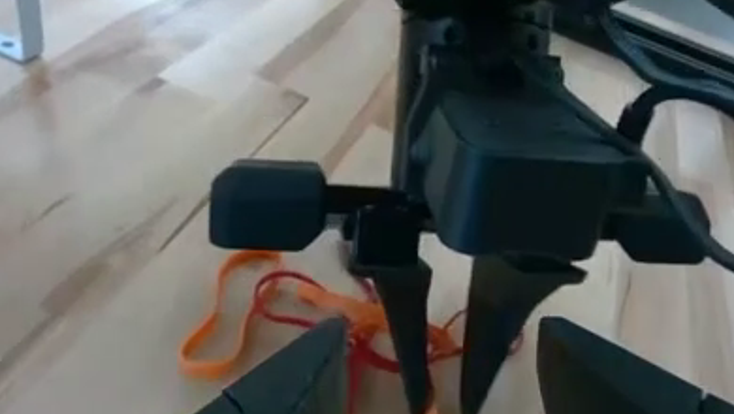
what is distance between pixel column 81, row 202 and pixel column 657, row 277
Use inches. No need to be exact.
Answer: about 13 inches
What's the camera's distance to pixel column 81, row 202? Use inches. No need to be exact.
Answer: about 12 inches
Estimate how far from the lens pixel column 603, row 300 is. Use inches. No need to be exact.
Answer: about 13 inches
What's the camera's distance to pixel column 354, row 260? Use inches. No need to be exact.
Answer: about 9 inches
How far from pixel column 382, row 44 is pixel column 68, row 177? Use inches. No need to be exact.
Answer: about 11 inches
So how far away from us is pixel column 657, row 277 in this picture? Use inches. No need to be exact.
Answer: about 14 inches
